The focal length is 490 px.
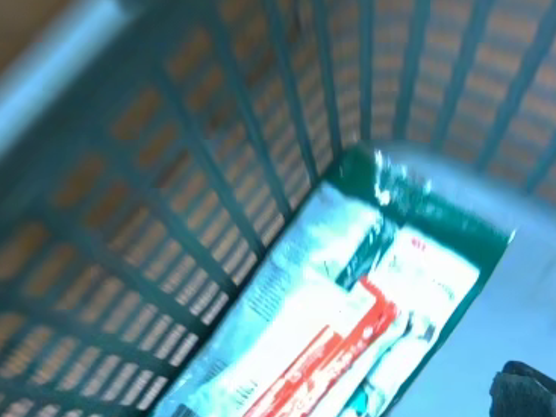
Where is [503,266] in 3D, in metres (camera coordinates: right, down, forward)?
(0.158, 0.041, 0.359)

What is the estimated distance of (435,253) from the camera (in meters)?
0.362

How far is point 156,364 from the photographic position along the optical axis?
316 millimetres

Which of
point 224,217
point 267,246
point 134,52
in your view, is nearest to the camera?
point 134,52

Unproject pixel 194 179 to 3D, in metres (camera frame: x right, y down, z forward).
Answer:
(-0.045, -0.015, 0.260)

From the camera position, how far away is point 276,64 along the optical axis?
26.9cm

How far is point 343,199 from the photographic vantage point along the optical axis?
387 mm

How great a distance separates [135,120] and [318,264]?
0.199m

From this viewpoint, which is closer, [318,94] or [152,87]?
[152,87]

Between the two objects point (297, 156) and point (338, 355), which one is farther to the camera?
point (297, 156)

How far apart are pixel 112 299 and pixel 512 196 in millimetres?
291

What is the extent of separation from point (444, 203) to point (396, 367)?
128 mm

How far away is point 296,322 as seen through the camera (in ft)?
1.062

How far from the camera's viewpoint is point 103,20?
0.172m

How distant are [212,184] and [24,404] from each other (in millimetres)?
147

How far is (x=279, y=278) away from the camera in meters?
0.361

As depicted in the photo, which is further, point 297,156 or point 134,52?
point 297,156

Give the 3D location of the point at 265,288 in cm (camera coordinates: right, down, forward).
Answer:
(-1.0, 5.8, 35.8)

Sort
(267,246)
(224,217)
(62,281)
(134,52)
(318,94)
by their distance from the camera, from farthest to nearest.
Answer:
(267,246) > (318,94) > (224,217) > (62,281) > (134,52)

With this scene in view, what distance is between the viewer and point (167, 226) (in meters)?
0.258

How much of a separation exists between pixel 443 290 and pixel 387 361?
6.6 centimetres

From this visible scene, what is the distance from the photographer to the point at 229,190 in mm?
294

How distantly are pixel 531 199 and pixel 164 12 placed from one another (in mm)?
296
